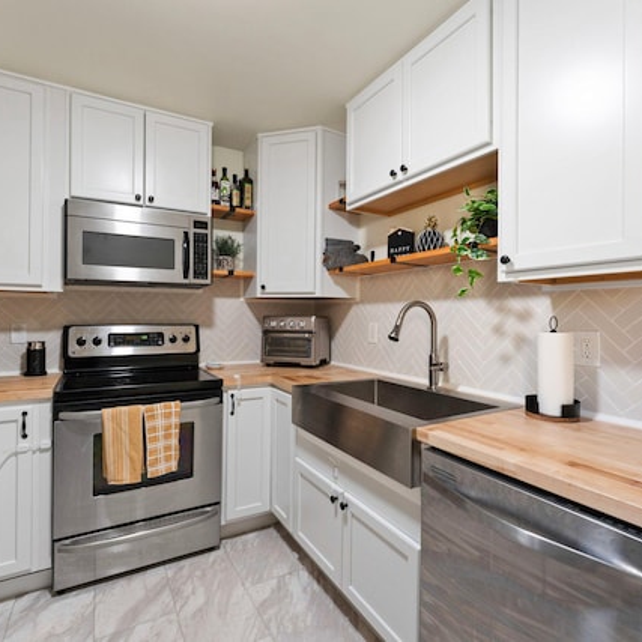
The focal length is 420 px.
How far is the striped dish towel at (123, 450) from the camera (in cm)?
189.8
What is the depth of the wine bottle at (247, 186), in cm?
274.4
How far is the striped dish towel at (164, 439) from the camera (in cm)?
198.3
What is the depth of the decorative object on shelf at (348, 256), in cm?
248.2
